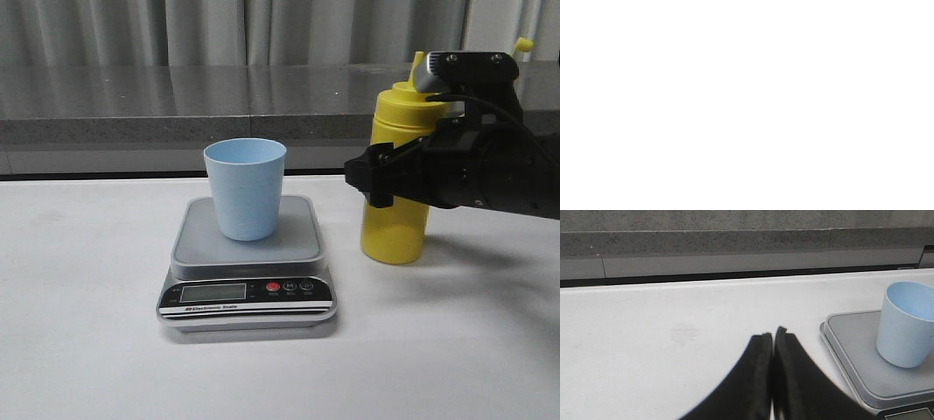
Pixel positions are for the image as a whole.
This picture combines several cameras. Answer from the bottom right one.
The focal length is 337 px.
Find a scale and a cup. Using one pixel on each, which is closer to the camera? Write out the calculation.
Scale: pixel (859, 351), depth: about 42.6 cm
Cup: pixel (913, 324), depth: about 36.0 cm
Depths: 36.0 < 42.6
Closer to the camera: cup
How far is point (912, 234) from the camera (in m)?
0.631
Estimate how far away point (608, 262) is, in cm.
54.1
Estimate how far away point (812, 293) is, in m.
0.585
